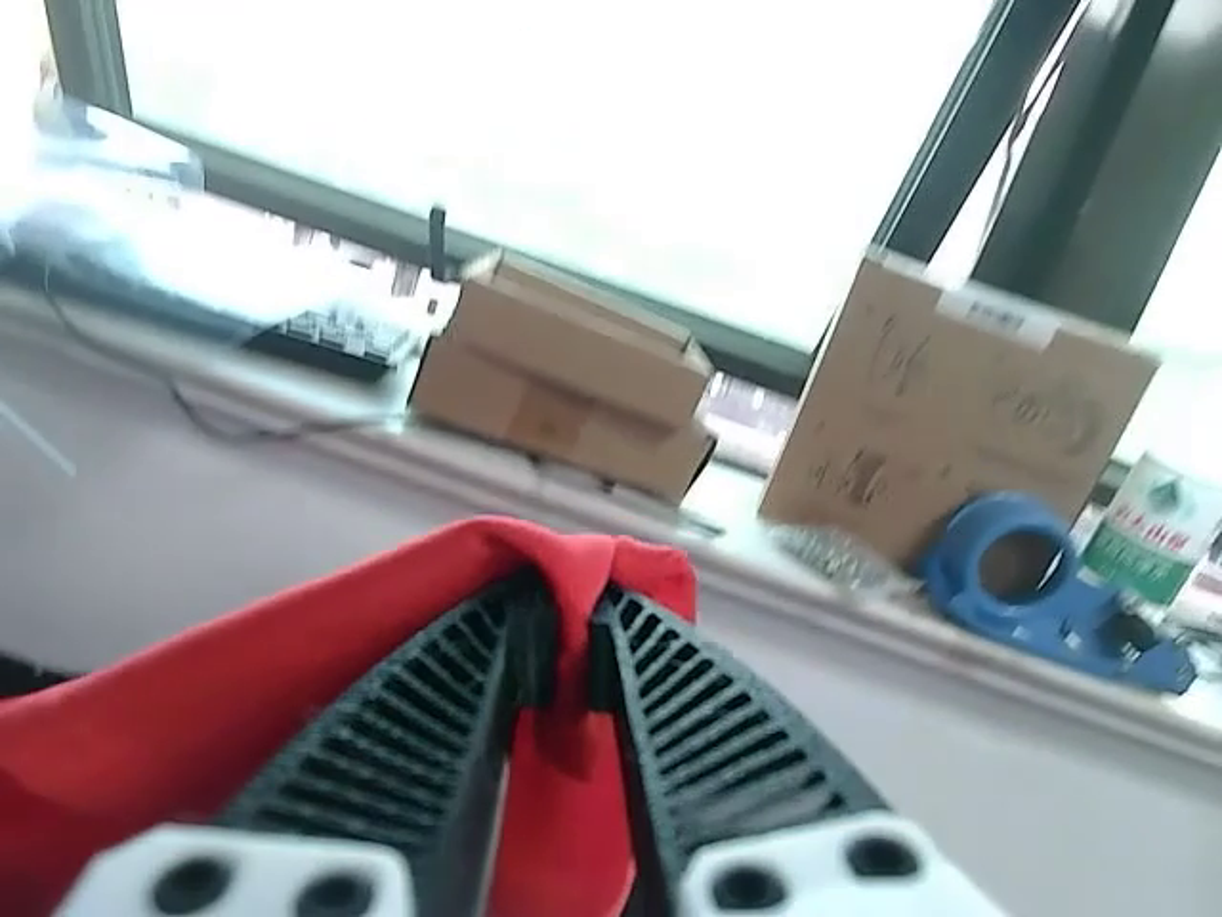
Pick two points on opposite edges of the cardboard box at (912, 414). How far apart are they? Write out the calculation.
Actual size ≈ 18.2 cm
Edge pixels: (812, 378), (1094, 481)
Size in the image = √((1094 − 812)² + (481 − 378)²) = 300 px
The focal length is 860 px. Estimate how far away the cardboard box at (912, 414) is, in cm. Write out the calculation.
Distance = focal length × actual size / size in the image = 860 × 18.2 / 300 = 52.2 cm
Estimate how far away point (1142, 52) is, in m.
0.598
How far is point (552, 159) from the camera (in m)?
0.862
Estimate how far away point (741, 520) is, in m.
0.562
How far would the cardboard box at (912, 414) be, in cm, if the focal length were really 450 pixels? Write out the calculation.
Distance = focal length × actual size / size in the image = 450 × 18.2 / 300 = 27.3 cm
